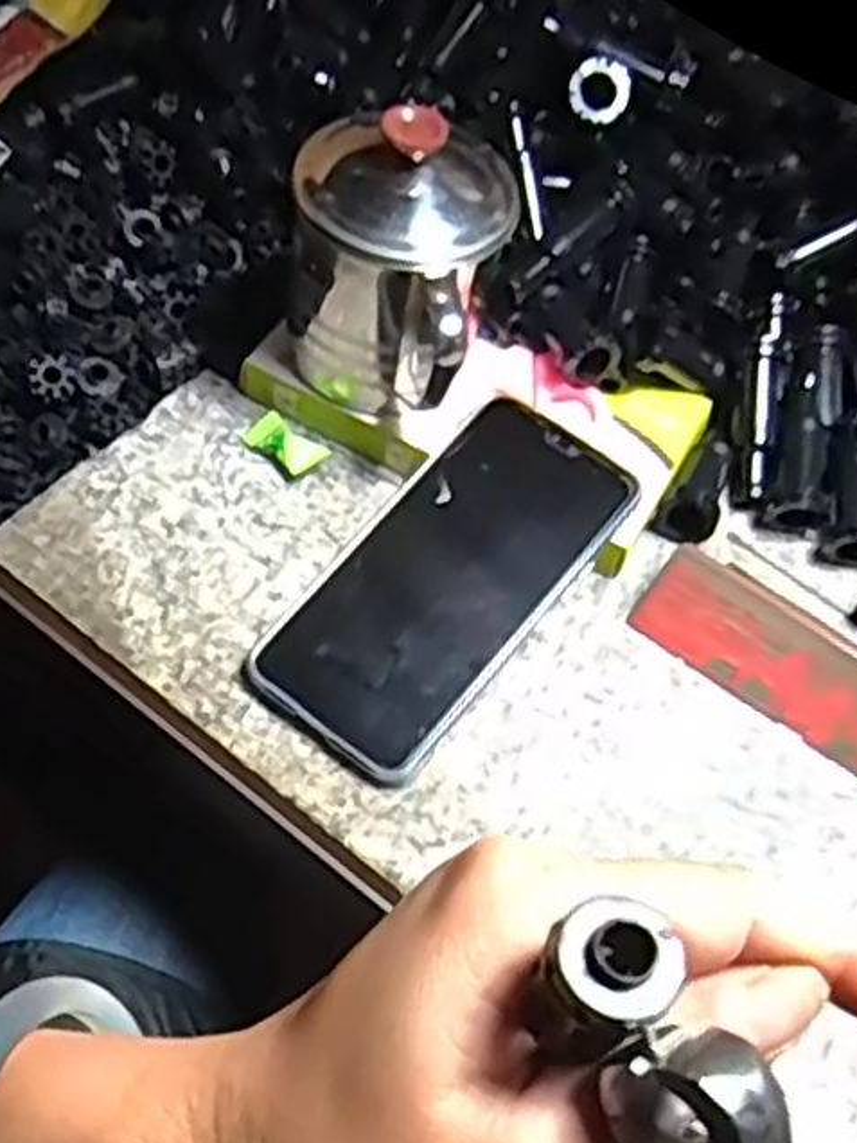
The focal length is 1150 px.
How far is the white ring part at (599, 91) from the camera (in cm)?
48.3
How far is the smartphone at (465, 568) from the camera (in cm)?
43.1
